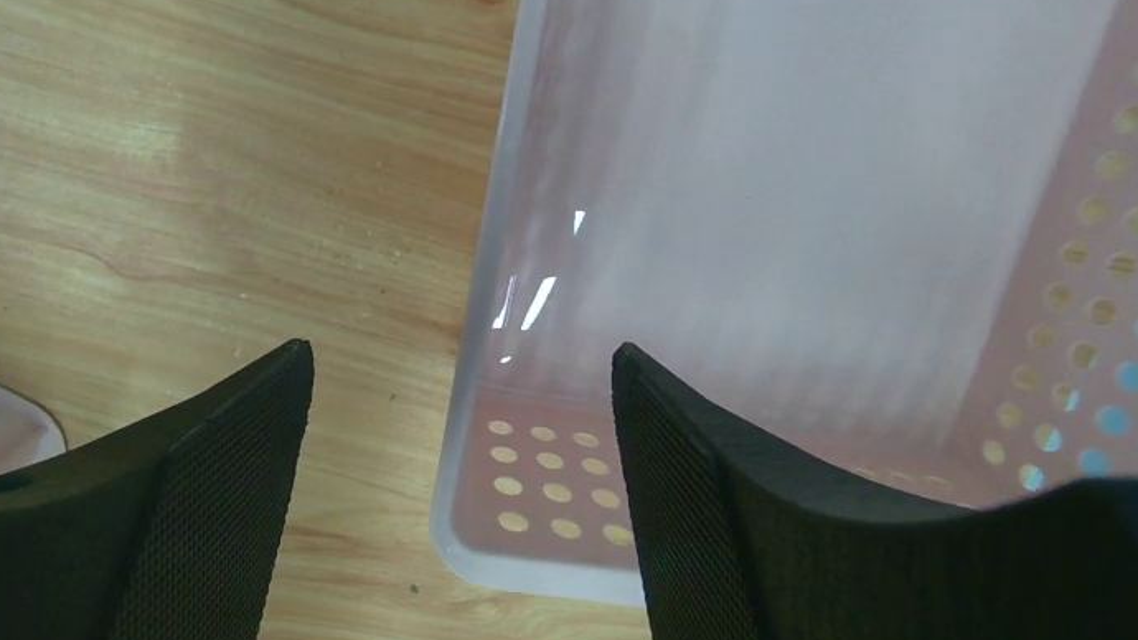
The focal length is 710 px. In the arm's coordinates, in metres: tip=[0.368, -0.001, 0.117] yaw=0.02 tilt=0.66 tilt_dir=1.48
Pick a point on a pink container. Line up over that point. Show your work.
Pink container: at (841, 193)
Spot straight below the gripper: (448, 262)
Gap right in the picture ≈ 0.137 m
Gap up in the picture ≈ 0.023 m
Picture right, in the arm's axes = (cos(yaw), sin(yaw)) = (cos(0.02), sin(0.02)) = (1.000, 0.020)
Picture up, in the arm's axes = (-sin(yaw), cos(yaw)) = (-0.020, 1.000)
Move = gap right × picture right + gap up × picture up = 0.137 × (1.000, 0.020) + 0.023 × (-0.020, 1.000) = (0.137, 0.026) m
Goal = tip + move = (0.368, -0.001) + (0.137, 0.026) = (0.505, 0.025) m
Length of the move = √(0.137² + 0.026²) = 0.139 m
Lined up before the move (within 0.02 m)? 0.139 ≥ 0.02, so no
